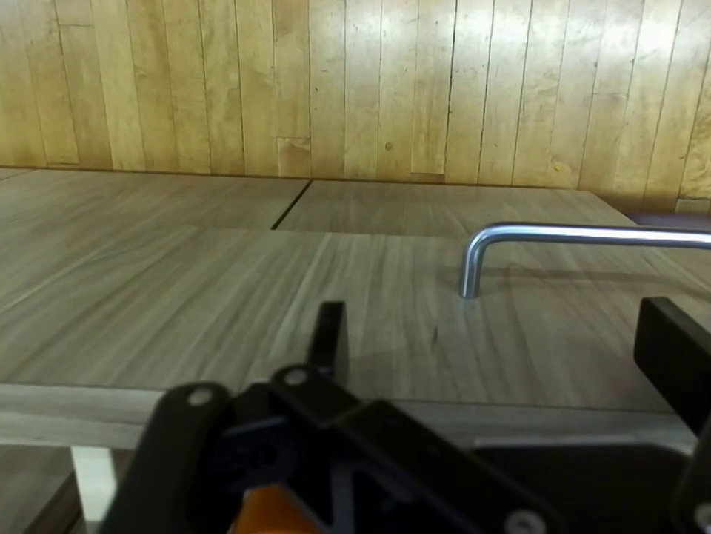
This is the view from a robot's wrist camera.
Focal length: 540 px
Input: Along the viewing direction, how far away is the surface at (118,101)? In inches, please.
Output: 36.2 inches
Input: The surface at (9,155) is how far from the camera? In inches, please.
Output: 38.2 inches
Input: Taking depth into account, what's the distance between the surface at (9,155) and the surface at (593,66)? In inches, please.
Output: 38.5 inches
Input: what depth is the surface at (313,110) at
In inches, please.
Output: 35.0 inches
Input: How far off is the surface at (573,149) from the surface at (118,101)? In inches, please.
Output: 29.5 inches
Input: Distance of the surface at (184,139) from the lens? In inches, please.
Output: 36.5 inches
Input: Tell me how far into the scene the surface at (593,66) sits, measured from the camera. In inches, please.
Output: 32.4 inches
